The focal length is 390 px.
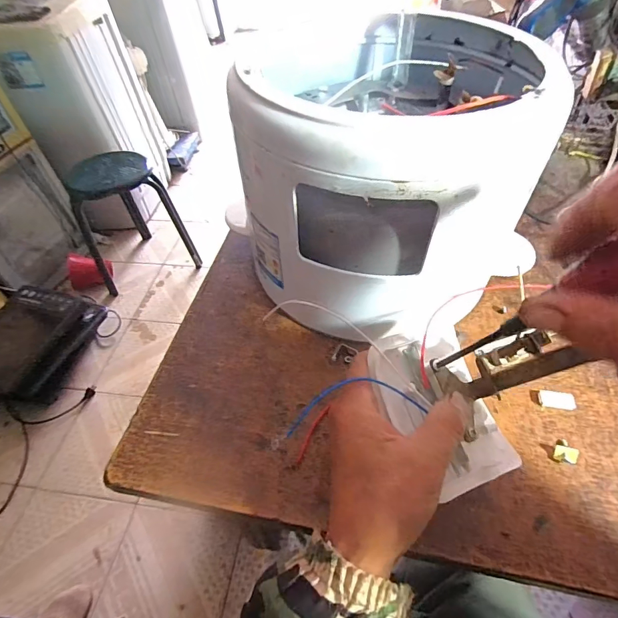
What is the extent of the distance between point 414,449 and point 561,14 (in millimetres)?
534

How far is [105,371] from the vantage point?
4.126 feet

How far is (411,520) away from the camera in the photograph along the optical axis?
219mm

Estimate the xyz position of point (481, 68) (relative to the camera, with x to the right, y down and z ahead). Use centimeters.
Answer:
(16.4, -22.9, 36.6)

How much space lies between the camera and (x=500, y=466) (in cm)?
26.3

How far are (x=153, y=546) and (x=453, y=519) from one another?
0.92m

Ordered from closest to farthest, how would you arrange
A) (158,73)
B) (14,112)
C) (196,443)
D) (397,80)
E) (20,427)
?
1. (196,443)
2. (397,80)
3. (20,427)
4. (14,112)
5. (158,73)

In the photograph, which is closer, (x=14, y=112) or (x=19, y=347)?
(x=19, y=347)

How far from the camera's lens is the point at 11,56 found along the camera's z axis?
3.876 feet

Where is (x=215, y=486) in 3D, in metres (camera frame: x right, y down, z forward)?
(-0.069, 0.132, 0.292)

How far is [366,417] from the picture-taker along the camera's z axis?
25.1cm

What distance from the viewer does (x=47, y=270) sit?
55.80 inches

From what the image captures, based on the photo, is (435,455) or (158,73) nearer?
(435,455)

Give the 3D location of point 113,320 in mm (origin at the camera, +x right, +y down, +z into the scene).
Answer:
(-659, 38, 1328)

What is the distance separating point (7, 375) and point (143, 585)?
2.095 feet

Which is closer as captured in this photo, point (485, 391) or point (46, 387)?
point (485, 391)

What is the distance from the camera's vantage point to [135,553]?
93.0 cm

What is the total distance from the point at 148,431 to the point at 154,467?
0.03 m

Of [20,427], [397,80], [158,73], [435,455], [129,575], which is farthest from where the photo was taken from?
[158,73]

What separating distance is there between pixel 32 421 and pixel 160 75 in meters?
1.65

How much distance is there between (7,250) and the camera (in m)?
1.26

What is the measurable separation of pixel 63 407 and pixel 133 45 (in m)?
1.60

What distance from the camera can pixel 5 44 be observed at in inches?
45.75
